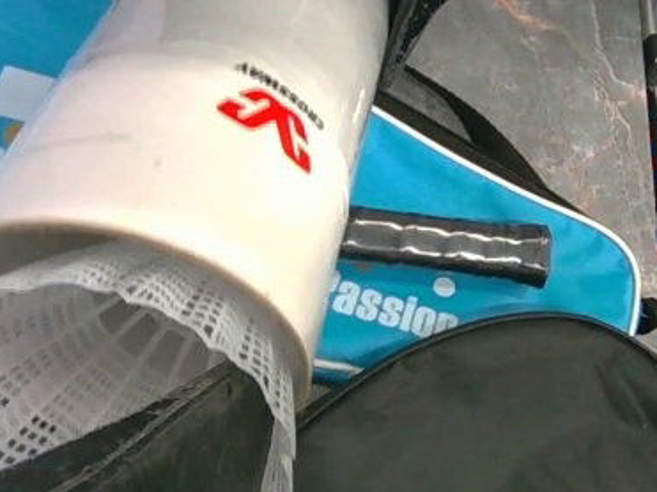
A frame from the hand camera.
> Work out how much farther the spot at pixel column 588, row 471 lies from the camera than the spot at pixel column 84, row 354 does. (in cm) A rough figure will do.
15 cm
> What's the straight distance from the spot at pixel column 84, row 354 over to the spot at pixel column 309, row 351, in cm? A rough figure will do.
5 cm
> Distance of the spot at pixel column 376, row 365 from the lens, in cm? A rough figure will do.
32 cm
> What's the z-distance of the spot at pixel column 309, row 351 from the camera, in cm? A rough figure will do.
14 cm
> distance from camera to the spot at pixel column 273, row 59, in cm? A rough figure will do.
16 cm
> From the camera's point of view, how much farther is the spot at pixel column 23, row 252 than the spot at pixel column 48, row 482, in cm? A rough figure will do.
4 cm
